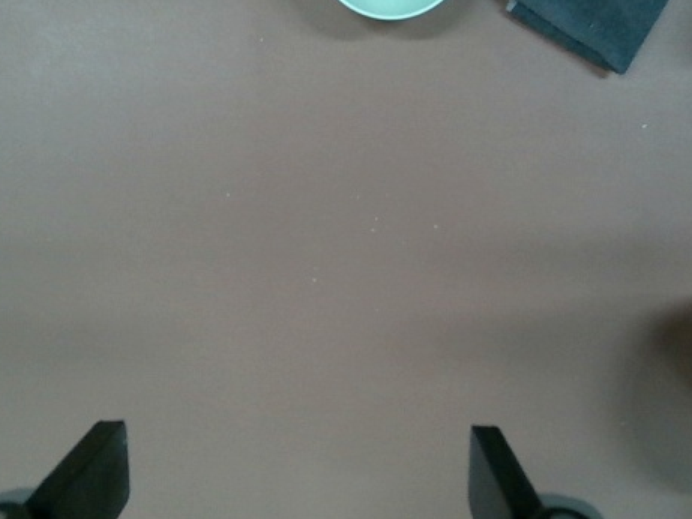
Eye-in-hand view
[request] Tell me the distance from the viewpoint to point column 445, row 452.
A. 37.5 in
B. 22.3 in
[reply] B
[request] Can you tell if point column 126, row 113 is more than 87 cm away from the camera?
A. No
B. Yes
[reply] A
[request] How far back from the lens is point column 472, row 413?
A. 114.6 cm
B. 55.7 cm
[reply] B
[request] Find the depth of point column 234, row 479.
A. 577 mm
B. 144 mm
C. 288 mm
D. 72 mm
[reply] A
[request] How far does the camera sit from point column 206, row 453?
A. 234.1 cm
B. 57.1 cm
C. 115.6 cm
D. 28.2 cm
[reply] B
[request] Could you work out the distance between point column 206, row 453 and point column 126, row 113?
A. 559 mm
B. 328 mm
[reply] B
